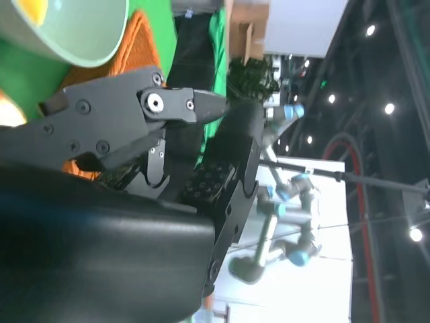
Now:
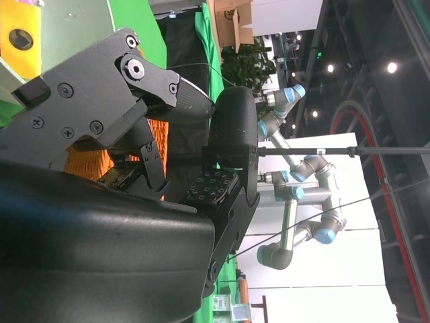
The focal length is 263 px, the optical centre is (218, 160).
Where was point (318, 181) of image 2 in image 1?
[301, 203]
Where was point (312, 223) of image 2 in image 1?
[288, 243]
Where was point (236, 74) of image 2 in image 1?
[240, 86]
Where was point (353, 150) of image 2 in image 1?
[340, 175]
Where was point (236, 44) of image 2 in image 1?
[246, 56]
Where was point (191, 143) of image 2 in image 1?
[183, 140]
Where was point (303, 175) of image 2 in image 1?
[288, 194]
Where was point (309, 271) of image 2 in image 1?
[277, 291]
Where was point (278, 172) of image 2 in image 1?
[264, 187]
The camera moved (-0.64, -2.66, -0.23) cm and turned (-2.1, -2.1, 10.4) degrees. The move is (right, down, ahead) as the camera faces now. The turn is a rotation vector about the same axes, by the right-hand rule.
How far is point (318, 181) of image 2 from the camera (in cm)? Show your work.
Match in image 1: (301, 203)
Lens distortion: small
Without the rotation = (301, 203) rotated by (2.1, 2.1, -10.4) degrees = (317, 177)
Disparity in y = 177 - 181 = -4 px, too small to triangulate
Depth ≈ 174.0 cm
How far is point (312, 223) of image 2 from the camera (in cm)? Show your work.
Match in image 1: (288, 243)
Lens distortion: small
Without the rotation = (288, 243) rotated by (2.1, 2.1, -10.4) degrees = (311, 219)
Disparity in y = 219 - 223 = -4 px, too small to triangulate
Depth ≈ 165.2 cm
